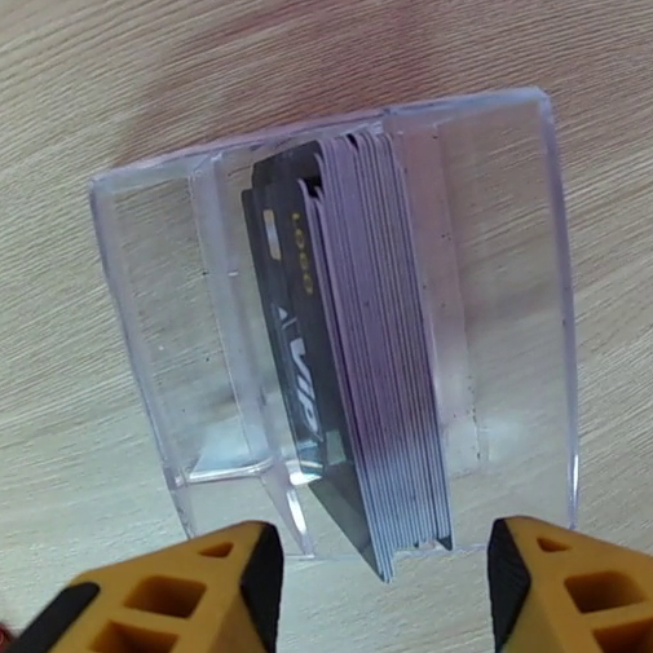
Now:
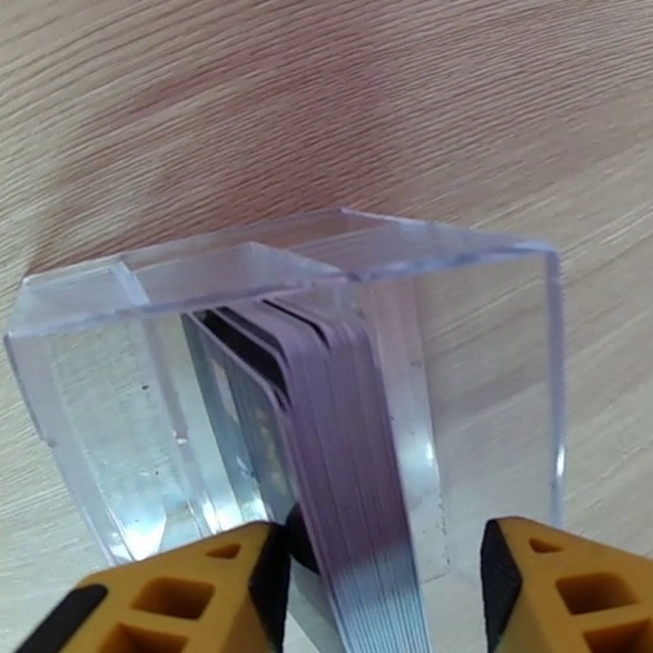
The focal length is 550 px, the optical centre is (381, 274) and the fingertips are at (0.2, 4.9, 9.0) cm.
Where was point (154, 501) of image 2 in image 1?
[202, 392]
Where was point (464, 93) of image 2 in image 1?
[508, 31]
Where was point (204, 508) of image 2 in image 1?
[249, 399]
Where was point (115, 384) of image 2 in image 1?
[184, 272]
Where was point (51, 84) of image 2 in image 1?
[158, 11]
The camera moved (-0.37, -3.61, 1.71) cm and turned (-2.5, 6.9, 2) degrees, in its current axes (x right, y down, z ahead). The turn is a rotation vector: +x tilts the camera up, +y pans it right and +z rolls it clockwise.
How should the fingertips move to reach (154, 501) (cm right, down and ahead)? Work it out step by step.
In image 1: (202, 392)
Lens distortion: too large to triangulate
Estimated depth: about 13.7 cm
Right of the camera: about -6.6 cm
Down from the camera: about 6.5 cm
From the fingertips = (right, down, depth) - fingertips = (-6.6, 6.5, 13.7) - (0.2, 4.9, 9.0) = (-6.8, 1.6, 4.7) cm
Between the fingers? no
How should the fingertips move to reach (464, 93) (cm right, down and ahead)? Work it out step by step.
In image 1: (508, 31)
Lens distortion: too large to triangulate
Estimated depth: about 13.8 cm
Right of the camera: about 2.2 cm
Down from the camera: about -4.8 cm
From the fingertips = (right, down, depth) - fingertips = (2.2, -4.8, 13.8) - (0.2, 4.9, 9.0) = (2.0, -9.7, 4.8) cm
Between the fingers? no
